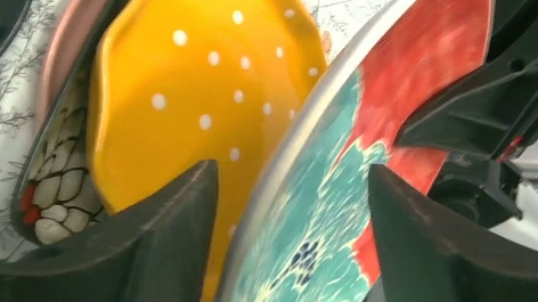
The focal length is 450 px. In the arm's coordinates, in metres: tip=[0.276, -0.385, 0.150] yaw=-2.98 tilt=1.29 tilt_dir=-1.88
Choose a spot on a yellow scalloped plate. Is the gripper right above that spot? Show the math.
Yellow scalloped plate: pixel (209, 63)
Spot straight below the gripper: (127, 174)
Error right in the image: about 0.049 m
Error up in the image: about 0.062 m
Image right, in the arm's axes = (cos(yaw), sin(yaw)) = (cos(-2.98), sin(-2.98)) = (-0.987, -0.161)
Image up, in the arm's axes = (-sin(yaw), cos(yaw)) = (0.161, -0.987)
Move = error right * image right + error up * image up = 0.049 * (-0.987, -0.161) + 0.062 * (0.161, -0.987) = (-0.038, -0.069) m
Goal = tip + move = (0.276, -0.385) + (-0.038, -0.069) = (0.238, -0.454) m
Distance to move = sqrt((-0.038)^2 + (-0.069)^2) = 0.079 m
Lined up (within 0.02 m)? 0.079 >= 0.02, so no
